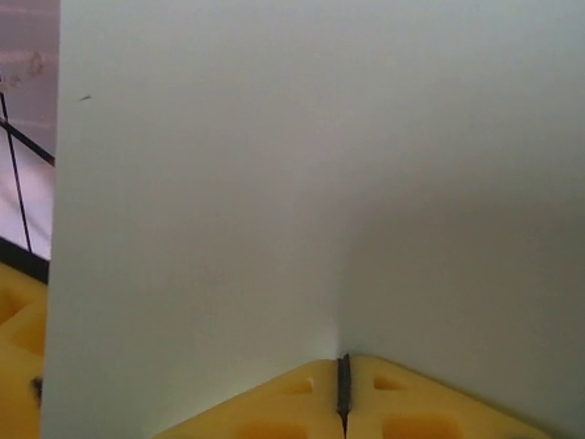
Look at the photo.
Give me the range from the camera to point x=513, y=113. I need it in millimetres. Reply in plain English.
The distance from the camera to point x=513, y=113 is 59 mm.
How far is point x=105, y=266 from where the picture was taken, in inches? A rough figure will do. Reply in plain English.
Point x=105, y=266 is at a depth of 4 in.
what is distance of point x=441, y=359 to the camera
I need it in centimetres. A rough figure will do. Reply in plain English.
The estimated depth of point x=441, y=359 from the camera is 8 cm.
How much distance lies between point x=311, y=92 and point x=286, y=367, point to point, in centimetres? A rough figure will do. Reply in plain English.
The 3D distance between point x=311, y=92 and point x=286, y=367 comes to 5 cm.
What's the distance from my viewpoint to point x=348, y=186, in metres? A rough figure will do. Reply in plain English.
In this image, the depth of point x=348, y=186 is roughly 0.08 m.
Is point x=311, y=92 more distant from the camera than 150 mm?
No.
